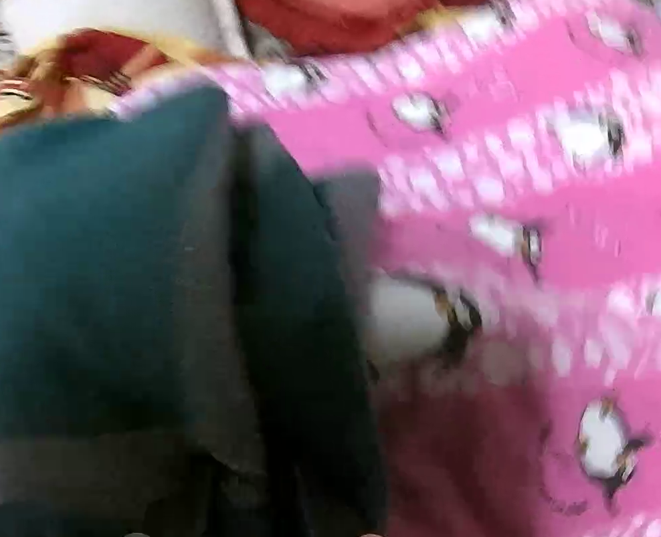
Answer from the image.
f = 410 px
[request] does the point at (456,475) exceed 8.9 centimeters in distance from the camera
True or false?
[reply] true
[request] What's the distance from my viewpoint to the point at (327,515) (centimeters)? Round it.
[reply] 8 centimeters
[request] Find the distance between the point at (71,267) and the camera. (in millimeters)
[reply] 110 millimeters
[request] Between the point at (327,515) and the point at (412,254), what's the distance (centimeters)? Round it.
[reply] 13 centimeters
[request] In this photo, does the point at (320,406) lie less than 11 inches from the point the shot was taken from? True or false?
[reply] true
